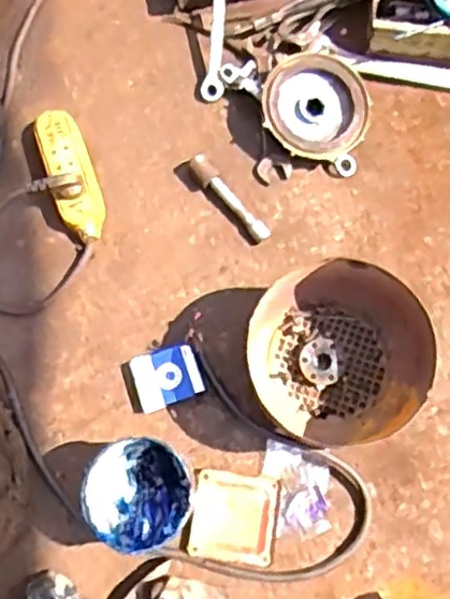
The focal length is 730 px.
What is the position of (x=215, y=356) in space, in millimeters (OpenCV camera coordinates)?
(-12, 71, 923)

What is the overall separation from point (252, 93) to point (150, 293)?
30.7 cm

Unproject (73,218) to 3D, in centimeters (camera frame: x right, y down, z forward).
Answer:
(-19.8, -10.7, 95.6)

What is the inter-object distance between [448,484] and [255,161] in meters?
0.478

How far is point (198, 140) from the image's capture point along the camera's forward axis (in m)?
1.005

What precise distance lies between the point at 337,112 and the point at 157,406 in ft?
1.489

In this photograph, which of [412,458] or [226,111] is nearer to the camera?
[412,458]

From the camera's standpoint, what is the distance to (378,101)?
3.240 ft

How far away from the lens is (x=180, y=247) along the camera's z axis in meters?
0.973

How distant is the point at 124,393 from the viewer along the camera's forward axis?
0.938m

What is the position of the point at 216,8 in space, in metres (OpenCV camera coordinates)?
(-0.012, -0.402, 0.996)

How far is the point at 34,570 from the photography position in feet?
2.926

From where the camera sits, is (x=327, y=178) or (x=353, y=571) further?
(x=327, y=178)

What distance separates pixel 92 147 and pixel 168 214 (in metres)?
0.150

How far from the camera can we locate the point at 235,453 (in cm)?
91.1

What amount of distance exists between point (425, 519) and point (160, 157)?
57.3 cm

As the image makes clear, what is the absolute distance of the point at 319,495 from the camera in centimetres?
88.8

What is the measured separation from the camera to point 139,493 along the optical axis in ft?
2.925

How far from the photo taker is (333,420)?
91.4cm

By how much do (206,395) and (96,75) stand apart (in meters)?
0.486
